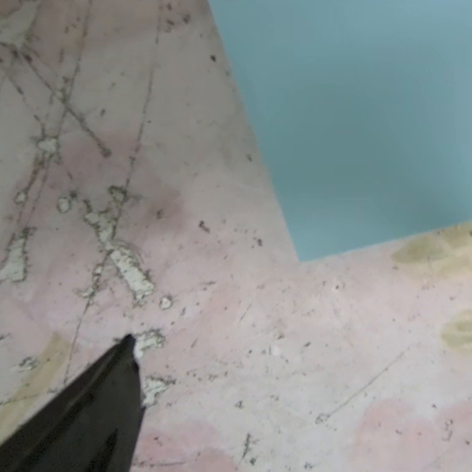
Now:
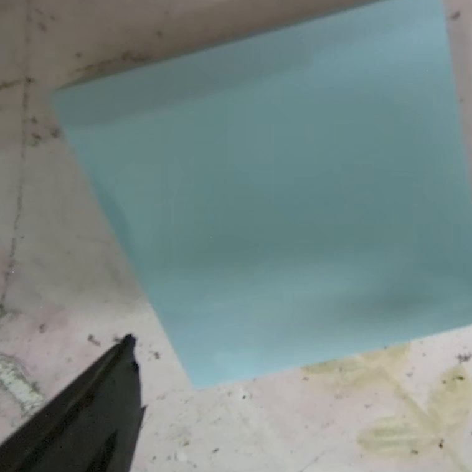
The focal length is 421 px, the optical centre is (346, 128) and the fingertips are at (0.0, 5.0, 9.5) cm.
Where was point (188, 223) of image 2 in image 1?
[307, 93]
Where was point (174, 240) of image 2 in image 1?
[293, 109]
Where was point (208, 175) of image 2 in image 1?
[328, 43]
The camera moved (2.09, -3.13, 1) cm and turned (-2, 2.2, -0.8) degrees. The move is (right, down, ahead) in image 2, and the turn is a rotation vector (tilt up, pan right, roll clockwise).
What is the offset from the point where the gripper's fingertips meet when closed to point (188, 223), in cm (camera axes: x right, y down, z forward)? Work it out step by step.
In image 1: (307, 93)
Lens distortion: small
Corrected for the turn = (307, 93) rotated by (2, -2.2, 0.8) degrees = (291, 77)
Parallax in y = 77 - 223 = -146 px
Pixels from centre = 77 - 128 = -51 px
Depth = (focal length * move down - pixels from centre * move ahead) / parallax = (421 * (-3.13) - (-51) * 1) / (-146) = (-1317.73 - (-51)) / (-146) = -1266.73 / (-146) = 8.7 cm
Right of the camera: about -3.3 cm
Down from the camera: about 1.8 cm
Offset = (right, down, depth) - fingertips = (-3.3, 1.8, 8.7) - (0.0, 5.0, 9.5) = (-3.3, -3.2, -0.8) cm
Would closing now pinch that exact spot? no
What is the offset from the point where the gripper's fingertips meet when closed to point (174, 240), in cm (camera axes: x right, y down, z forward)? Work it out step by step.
In image 1: (293, 109)
Lens distortion: small
Corrected for the turn = (293, 109) rotated by (2, -2.2, 0.8) degrees = (277, 93)
Parallax in y = 93 - 240 = -147 px
Pixels from centre = 93 - 128 = -35 px
Depth = (focal length * move down - pixels from centre * move ahead) / parallax = (421 * (-3.13) - (-35) * 1) / (-147) = (-1317.73 - (-35)) / (-147) = -1282.73 / (-147) = 8.7 cm
Right of the camera = (x - centre x) * depth / focal length = (174 - 346) * 8.7 / 421 = -3.6 cm
Down from the camera = (y - centre y) * depth / focal length = (240 - 128) * 8.7 / 421 = 2.3 cm
Offset = (right, down, depth) - fingertips = (-3.6, 2.3, 8.7) - (0.0, 5.0, 9.5) = (-3.6, -2.7, -0.8) cm
Would closing now pinch that exact spot? no
